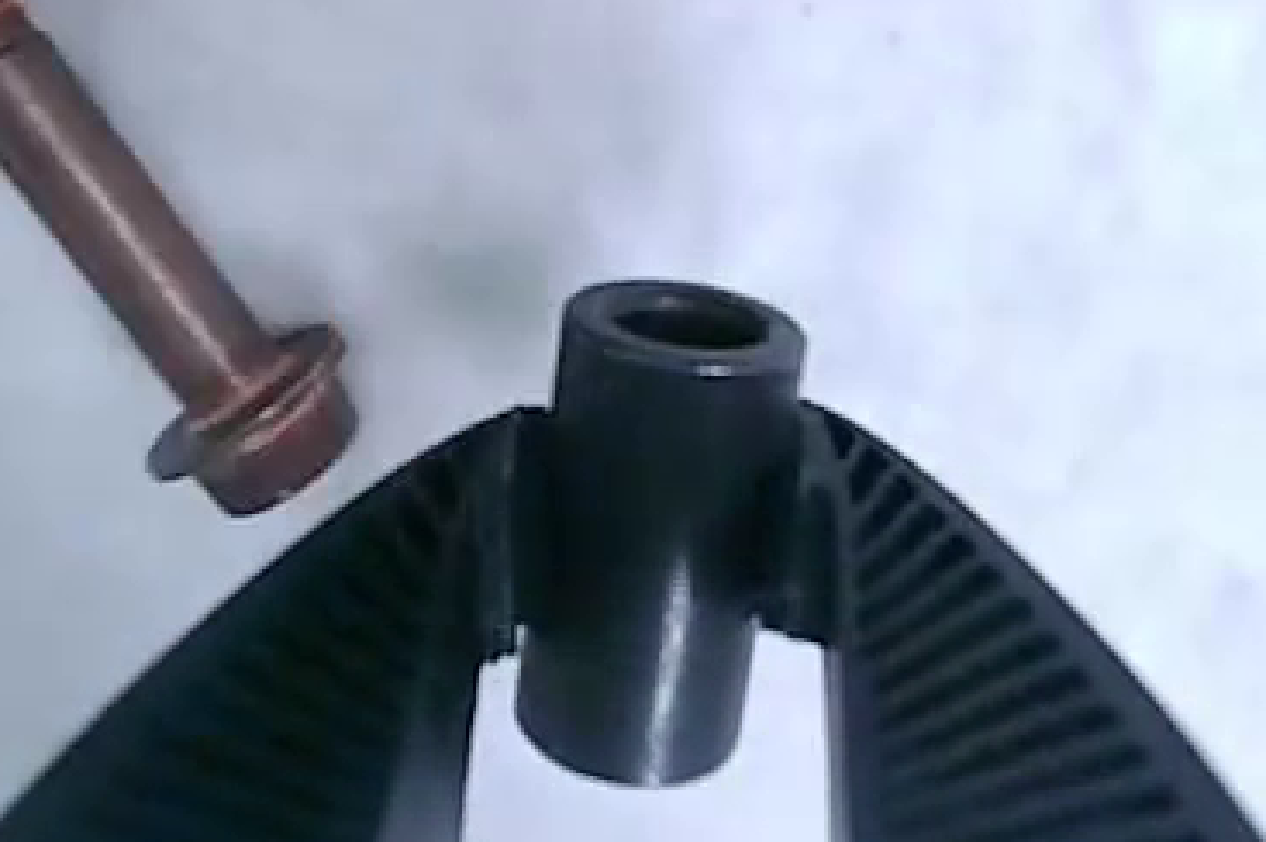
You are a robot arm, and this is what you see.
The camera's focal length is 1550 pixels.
- How far from the camera would you say the upright black sleeve seen at (x=667, y=515) is? Answer in a sentence.
- The range from the camera to the upright black sleeve seen at (x=667, y=515) is 0.116 m.
- the upright black sleeve seen at (x=667, y=515) broader than 0.05 m
- no
- how long the upright black sleeve seen at (x=667, y=515) in real life
Answer in a sentence.
- The length of the upright black sleeve seen at (x=667, y=515) is about 0.039 m.
